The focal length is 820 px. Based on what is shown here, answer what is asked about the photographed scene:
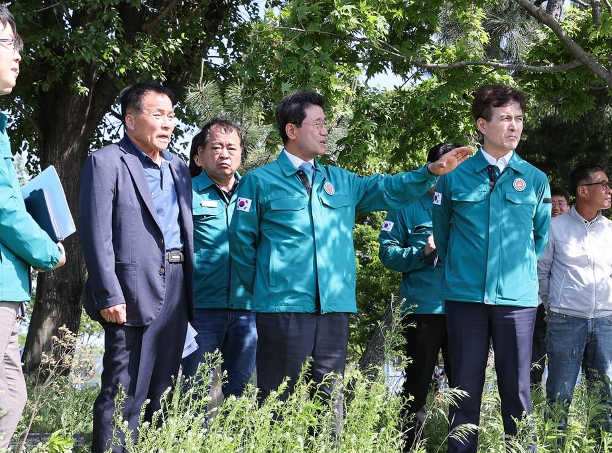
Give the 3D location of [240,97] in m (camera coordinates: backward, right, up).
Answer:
(-8.54, -0.68, 1.33)

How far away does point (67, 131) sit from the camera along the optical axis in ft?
36.6

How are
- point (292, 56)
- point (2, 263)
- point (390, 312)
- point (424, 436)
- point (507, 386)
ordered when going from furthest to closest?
point (390, 312) → point (292, 56) → point (424, 436) → point (507, 386) → point (2, 263)

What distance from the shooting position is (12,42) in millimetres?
3371

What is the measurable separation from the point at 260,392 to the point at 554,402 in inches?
82.8

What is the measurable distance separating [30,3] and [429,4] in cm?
589

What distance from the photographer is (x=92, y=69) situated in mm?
11086

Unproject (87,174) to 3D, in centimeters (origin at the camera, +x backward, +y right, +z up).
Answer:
(-413, -110, 26)

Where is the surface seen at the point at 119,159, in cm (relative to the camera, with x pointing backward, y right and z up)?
(-421, -95, 34)

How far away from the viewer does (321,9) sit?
6.74m

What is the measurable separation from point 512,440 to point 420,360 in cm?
158

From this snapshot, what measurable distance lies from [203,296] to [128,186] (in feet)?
4.09

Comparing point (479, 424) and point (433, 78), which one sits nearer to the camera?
point (479, 424)

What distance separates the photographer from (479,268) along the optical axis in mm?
4628

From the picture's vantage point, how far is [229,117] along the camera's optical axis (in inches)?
336

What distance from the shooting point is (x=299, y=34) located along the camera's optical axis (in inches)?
263

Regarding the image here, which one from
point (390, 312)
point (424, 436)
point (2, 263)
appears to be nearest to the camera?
point (2, 263)

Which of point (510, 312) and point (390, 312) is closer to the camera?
point (510, 312)

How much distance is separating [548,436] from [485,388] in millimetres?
3201

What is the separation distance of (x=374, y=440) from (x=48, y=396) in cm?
257

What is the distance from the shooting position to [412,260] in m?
5.57

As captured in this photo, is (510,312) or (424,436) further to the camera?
(424,436)

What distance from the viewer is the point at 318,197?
4.58 m
